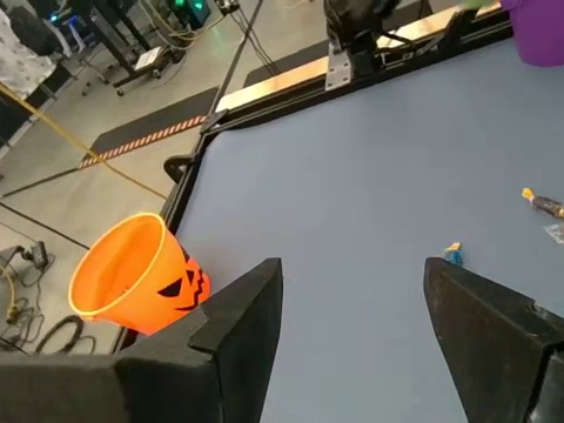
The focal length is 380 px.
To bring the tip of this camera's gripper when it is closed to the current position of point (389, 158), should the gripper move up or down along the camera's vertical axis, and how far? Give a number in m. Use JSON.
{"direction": "up", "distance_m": 0.099}

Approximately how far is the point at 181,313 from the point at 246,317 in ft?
1.534

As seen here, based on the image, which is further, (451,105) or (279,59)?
(279,59)

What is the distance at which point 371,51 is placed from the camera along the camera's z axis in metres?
0.671

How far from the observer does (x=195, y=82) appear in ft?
12.659

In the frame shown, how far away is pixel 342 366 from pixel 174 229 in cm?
41.9

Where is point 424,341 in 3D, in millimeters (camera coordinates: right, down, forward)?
(140, 127, 358)

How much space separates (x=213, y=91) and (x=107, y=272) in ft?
10.490

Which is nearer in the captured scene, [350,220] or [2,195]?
[350,220]

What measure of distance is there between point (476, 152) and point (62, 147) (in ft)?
16.170

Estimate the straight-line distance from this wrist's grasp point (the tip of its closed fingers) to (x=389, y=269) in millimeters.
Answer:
342

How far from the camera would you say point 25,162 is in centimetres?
481.5

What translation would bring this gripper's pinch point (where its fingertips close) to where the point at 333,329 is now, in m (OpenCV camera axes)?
(0.036, 0.111, 0.310)

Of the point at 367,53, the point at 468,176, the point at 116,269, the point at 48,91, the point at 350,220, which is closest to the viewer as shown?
the point at 468,176

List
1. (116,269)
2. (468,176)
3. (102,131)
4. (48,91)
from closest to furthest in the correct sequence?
(468,176)
(116,269)
(102,131)
(48,91)

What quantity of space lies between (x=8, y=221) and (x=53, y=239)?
973mm

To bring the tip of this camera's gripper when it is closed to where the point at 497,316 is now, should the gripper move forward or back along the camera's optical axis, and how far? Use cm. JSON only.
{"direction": "back", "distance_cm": 4.1}

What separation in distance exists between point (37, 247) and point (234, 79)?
2.059 metres

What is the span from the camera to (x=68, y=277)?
2.595 meters

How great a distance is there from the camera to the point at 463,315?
3.15 inches

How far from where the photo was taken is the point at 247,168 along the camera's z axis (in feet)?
2.360

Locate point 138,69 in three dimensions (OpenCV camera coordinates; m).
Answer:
(-1.647, -1.637, 4.579)

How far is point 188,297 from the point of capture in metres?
0.512

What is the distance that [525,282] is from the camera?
0.343 m

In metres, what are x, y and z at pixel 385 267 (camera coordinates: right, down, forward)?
(0.122, 0.065, 0.433)

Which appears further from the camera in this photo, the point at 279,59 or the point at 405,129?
the point at 279,59

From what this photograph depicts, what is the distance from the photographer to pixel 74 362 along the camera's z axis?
0.037 meters
